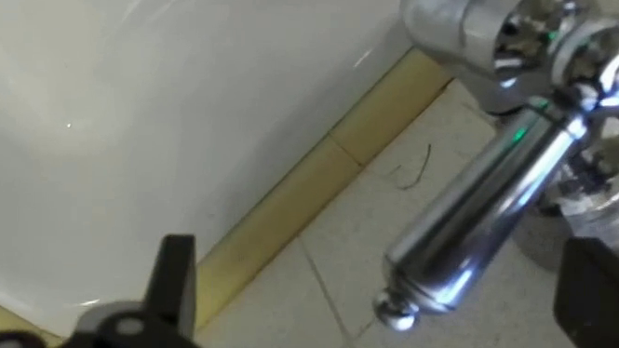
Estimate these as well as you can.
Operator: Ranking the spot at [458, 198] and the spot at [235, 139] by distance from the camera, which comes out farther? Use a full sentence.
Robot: Of the spot at [458, 198] and the spot at [235, 139], the one farther from the camera is the spot at [235, 139].
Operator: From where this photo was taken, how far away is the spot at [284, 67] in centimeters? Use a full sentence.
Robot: The distance from the camera to the spot at [284, 67] is 39.5cm.
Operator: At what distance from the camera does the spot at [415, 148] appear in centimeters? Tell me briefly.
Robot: The spot at [415, 148] appears at a camera distance of 34.6cm.
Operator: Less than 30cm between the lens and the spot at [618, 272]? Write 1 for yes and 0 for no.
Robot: 1
